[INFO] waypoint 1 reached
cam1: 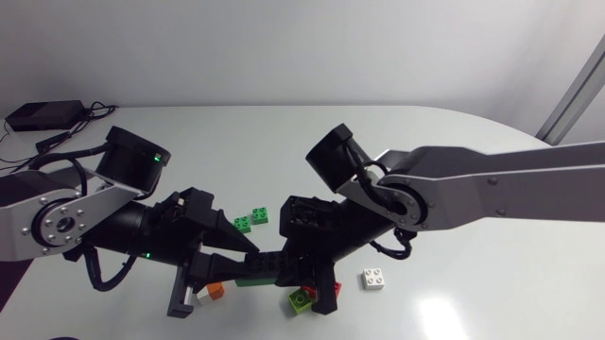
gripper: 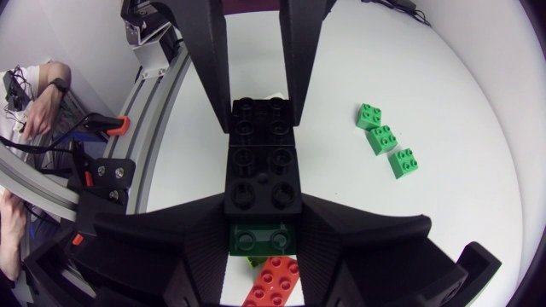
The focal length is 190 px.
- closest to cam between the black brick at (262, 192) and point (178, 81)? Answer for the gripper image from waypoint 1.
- That would be the black brick at (262, 192).
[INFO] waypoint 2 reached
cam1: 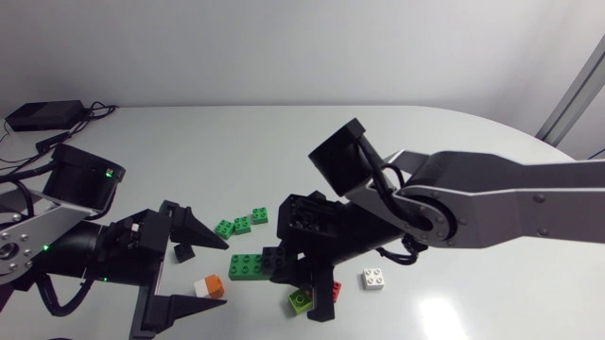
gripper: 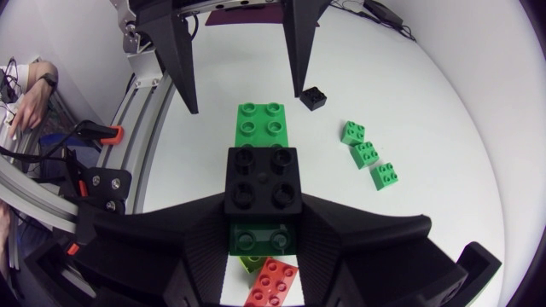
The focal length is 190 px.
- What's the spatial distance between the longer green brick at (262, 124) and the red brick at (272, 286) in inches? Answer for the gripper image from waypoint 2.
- ~5.6 in
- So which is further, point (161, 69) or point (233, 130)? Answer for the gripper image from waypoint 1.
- That's point (161, 69).
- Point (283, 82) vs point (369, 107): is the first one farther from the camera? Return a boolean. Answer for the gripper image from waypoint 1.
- True
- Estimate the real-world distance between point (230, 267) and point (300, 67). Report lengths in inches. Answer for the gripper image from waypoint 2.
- Roughly 8.3 in in a straight line.
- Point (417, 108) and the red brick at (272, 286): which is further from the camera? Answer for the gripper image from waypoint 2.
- Point (417, 108) is further.
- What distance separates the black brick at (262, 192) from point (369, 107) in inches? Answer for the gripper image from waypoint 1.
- I'd say 9.2 in.
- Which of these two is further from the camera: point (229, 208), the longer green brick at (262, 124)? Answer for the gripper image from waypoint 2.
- The longer green brick at (262, 124).
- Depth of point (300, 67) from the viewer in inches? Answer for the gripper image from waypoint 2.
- 4.9 in, roughly.
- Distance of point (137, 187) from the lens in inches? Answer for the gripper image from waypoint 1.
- The camera is 7.7 in from point (137, 187).
